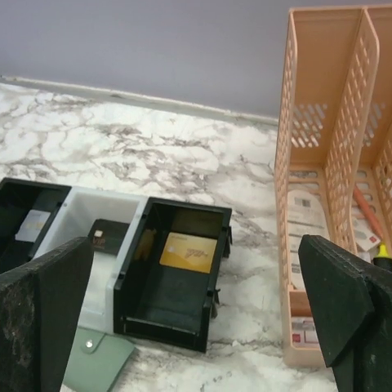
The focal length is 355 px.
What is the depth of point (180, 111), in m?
0.72
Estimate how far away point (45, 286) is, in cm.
10.5
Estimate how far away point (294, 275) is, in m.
0.46
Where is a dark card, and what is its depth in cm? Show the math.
Position in the image: (108, 237)
Opposite edges: (102, 253), (111, 220)
Apparent size = sqrt((111 - 102)^2 + (253 - 220)^2) = 34 px
Real size: about 5.2 cm
Depth = focal length * real size / apparent size = 355 * 5.2 / 34 = 54.3 cm
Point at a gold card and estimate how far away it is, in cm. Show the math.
Position in the image: (188, 253)
Opposite edges: (185, 269), (191, 235)
Apparent size = sqrt((191 - 185)^2 + (269 - 235)^2) = 35 px
Real size: about 5.2 cm
Depth = focal length * real size / apparent size = 355 * 5.2 / 35 = 52.7 cm
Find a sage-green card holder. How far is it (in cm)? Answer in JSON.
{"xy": [96, 359], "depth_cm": 43.6}
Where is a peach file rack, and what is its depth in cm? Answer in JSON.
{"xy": [386, 122], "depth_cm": 51.0}
